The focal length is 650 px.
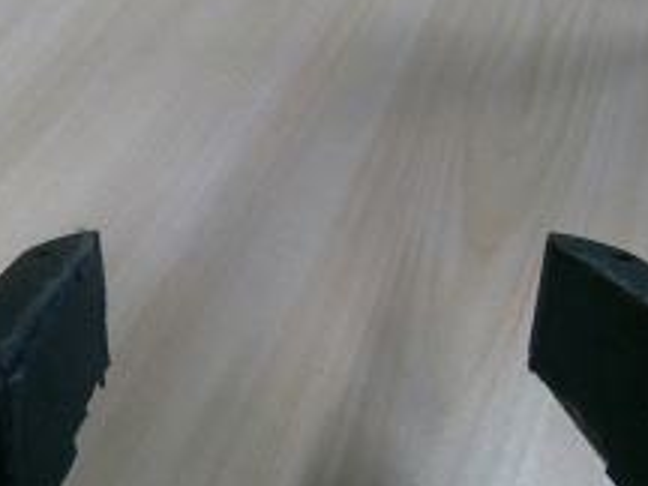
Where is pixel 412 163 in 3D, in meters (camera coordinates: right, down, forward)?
(0.024, -0.022, 0.184)

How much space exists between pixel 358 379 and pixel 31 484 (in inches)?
3.42

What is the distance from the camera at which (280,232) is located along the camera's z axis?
0.539ft

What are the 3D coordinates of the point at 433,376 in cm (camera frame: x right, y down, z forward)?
(2.4, 3.0, 14.9)

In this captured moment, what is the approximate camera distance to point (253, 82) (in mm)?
193

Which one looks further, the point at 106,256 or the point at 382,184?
the point at 382,184

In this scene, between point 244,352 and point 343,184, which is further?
point 343,184

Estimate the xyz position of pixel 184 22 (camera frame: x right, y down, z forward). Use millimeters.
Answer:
(-45, -71, 205)

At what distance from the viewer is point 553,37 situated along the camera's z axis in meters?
0.23

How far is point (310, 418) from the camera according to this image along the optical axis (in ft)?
0.46

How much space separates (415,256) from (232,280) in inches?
1.83

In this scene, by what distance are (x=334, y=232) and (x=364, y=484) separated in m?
0.06

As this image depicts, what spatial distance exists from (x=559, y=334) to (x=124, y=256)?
0.10 m

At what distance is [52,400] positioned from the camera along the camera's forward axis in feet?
0.24

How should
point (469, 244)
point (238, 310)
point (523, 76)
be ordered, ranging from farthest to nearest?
point (523, 76) > point (469, 244) > point (238, 310)

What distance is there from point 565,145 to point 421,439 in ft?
0.34

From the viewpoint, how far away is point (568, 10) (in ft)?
0.77

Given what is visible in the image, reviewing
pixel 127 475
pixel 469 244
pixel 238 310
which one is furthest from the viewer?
pixel 469 244

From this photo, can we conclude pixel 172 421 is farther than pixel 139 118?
No

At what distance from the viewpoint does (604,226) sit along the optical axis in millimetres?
181

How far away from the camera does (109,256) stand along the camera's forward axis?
15.3 centimetres

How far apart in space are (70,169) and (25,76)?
3.9cm

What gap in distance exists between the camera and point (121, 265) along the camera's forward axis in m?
0.15
